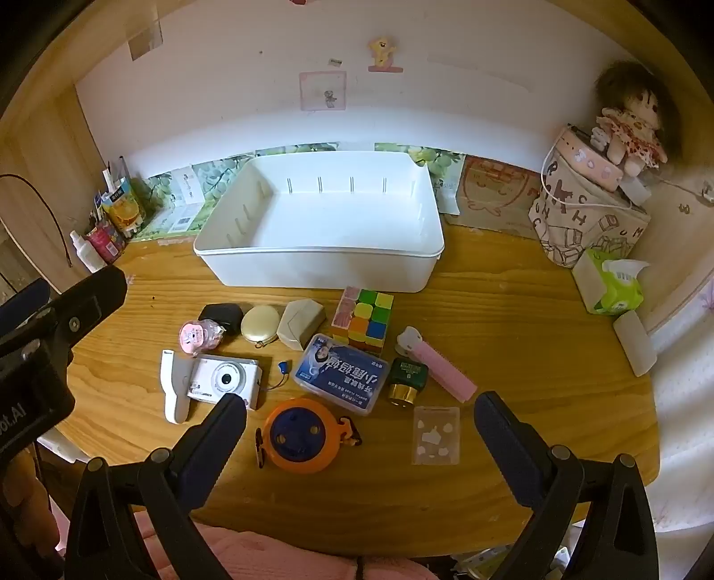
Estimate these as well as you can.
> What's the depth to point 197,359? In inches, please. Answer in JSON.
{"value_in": 11.5}
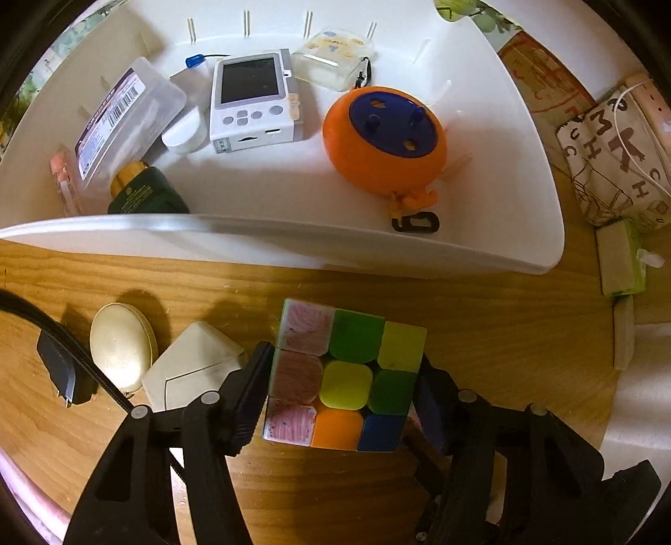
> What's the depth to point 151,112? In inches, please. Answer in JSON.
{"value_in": 3.7}
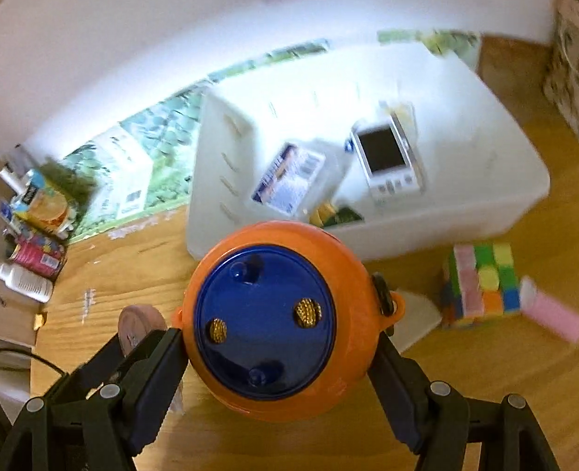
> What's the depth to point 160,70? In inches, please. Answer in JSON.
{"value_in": 11.3}
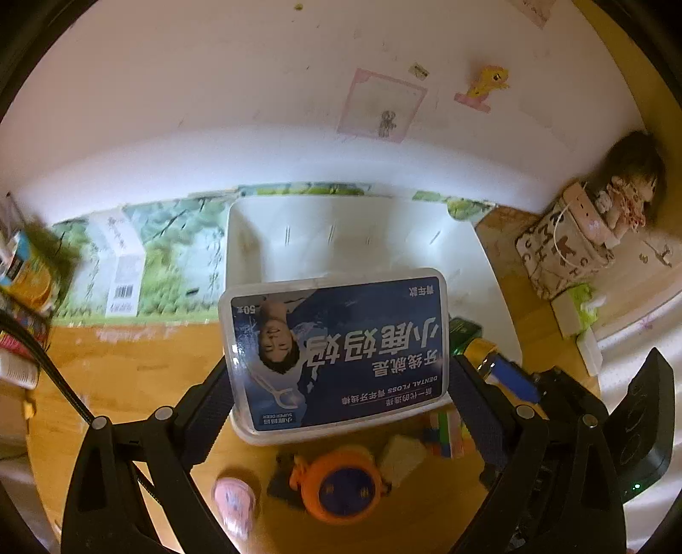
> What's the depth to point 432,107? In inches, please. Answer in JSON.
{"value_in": 7.9}
